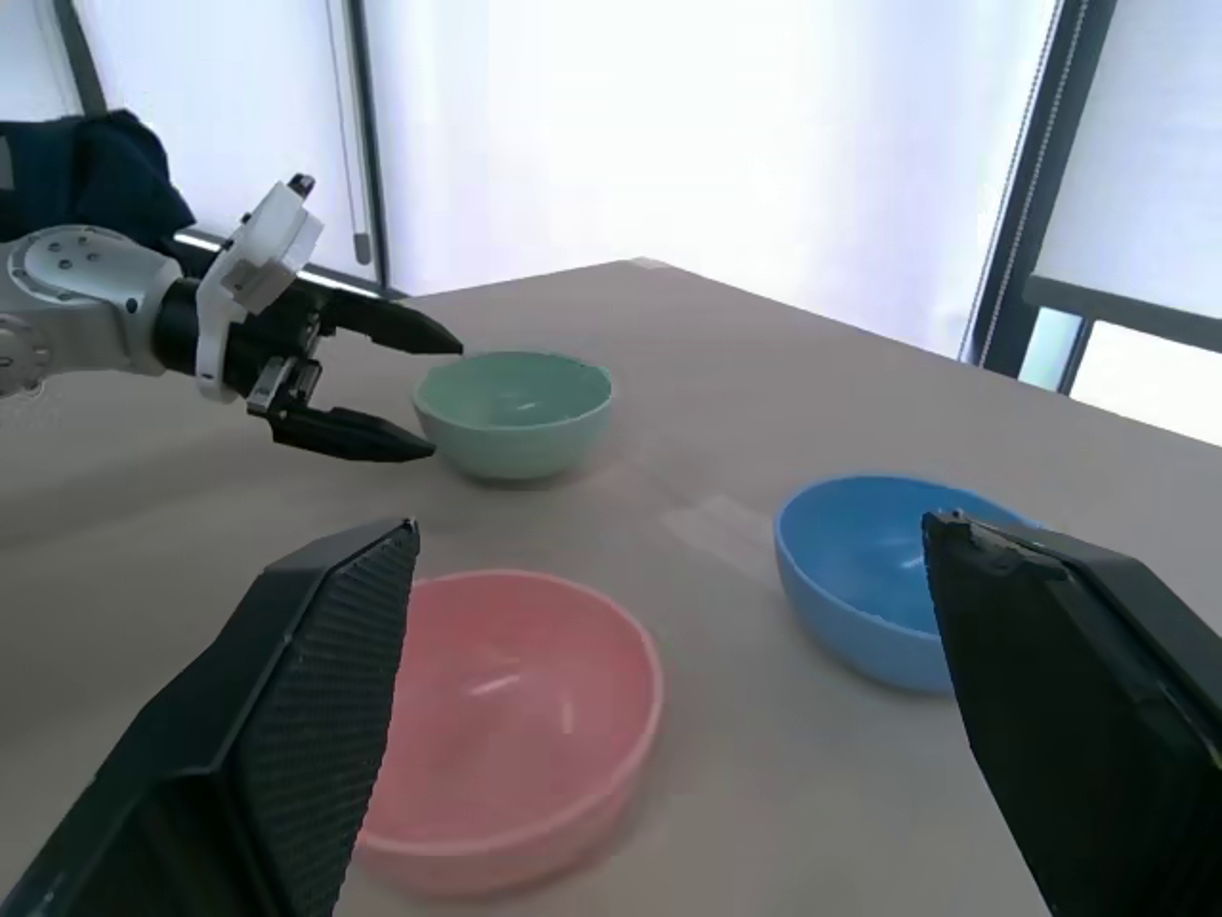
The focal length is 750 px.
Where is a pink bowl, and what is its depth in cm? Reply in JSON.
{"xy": [527, 692], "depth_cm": 32.1}
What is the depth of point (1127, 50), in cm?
78.5
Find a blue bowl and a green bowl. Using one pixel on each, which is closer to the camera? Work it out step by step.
Blue bowl: at (850, 616), depth ≈ 31.1 cm
Green bowl: at (478, 396), depth ≈ 52.4 cm
Comparison: 31.1 < 52.4
Closer to the camera: blue bowl
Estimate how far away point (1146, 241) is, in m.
0.81
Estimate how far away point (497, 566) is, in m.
0.40
